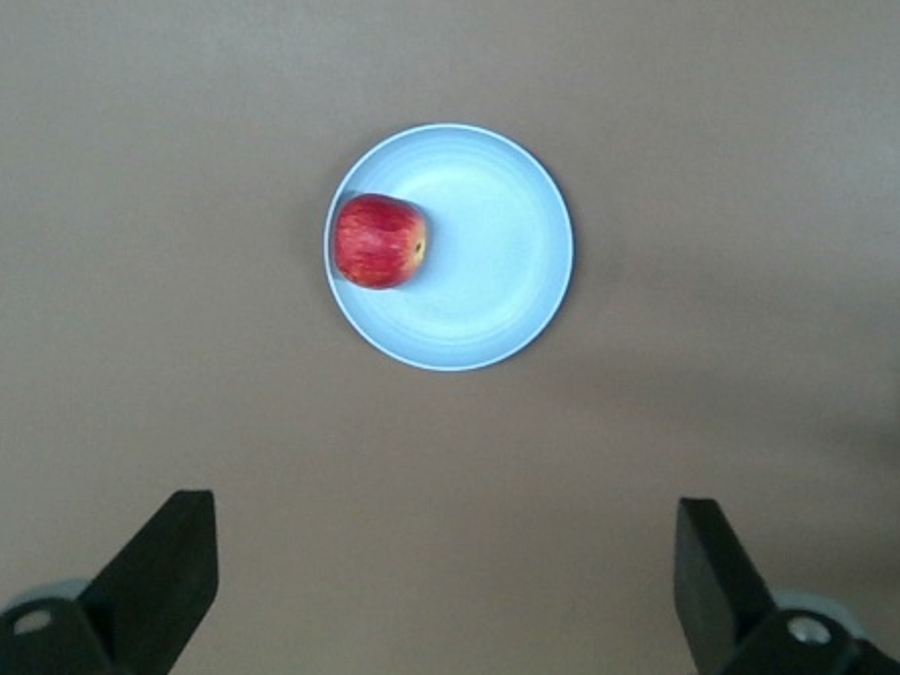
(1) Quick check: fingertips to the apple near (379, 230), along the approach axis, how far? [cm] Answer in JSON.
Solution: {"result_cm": 41.5}
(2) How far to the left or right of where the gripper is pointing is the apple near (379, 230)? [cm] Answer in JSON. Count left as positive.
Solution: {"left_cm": 7.6}
